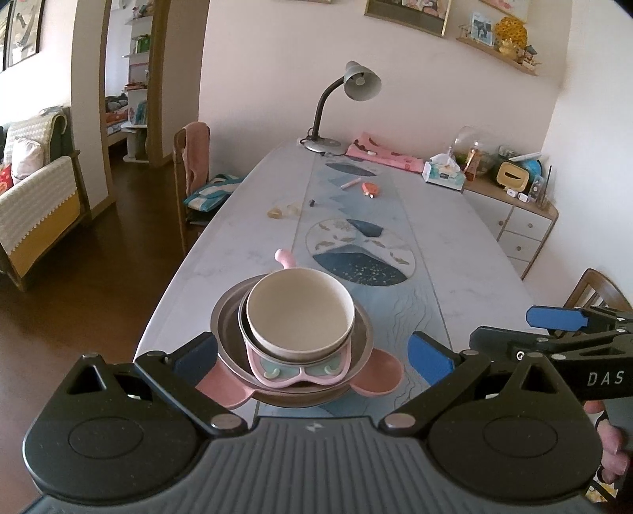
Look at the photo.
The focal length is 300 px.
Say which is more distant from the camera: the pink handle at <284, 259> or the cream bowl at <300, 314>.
Comparing the cream bowl at <300, 314> and the pink handle at <284, 259>, the more distant object is the pink handle.
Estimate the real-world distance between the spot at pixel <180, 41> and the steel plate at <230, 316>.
From the spot at pixel <180, 41> to the steel plate at <230, 316> it is 3114 mm.
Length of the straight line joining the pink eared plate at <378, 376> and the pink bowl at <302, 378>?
The pink eared plate at <378, 376> and the pink bowl at <302, 378> are 112 mm apart.
